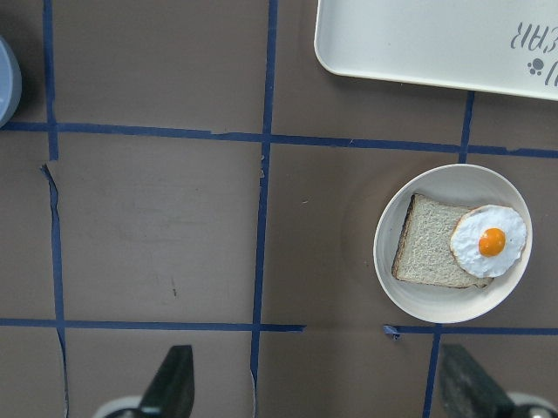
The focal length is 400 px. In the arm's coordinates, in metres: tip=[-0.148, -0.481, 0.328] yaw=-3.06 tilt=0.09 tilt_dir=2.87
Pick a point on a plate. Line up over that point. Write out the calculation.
Plate: pixel (467, 185)
Spot straight below the gripper: (271, 218)
Error right in the image ≈ 0.239 m
Error up in the image ≈ 0.037 m
Image right, in the arm's axes = (cos(yaw), sin(yaw)) = (cos(-3.06), sin(-3.06)) = (-0.997, -0.082)
Image up, in the arm's axes = (-sin(yaw), cos(yaw)) = (0.082, -0.997)
Move = error right × image right + error up × image up = 0.239 × (-0.997, -0.082) + 0.037 × (0.082, -0.997) = (-0.235, -0.056) m
Goal = tip + move = (-0.148, -0.481) + (-0.235, -0.056) = (-0.383, -0.537) m
Distance to move = √((-0.235)² + (-0.056)²) = 0.242 m
Lined up already (within 0.02 m)? 0.242 ≥ 0.02, so no
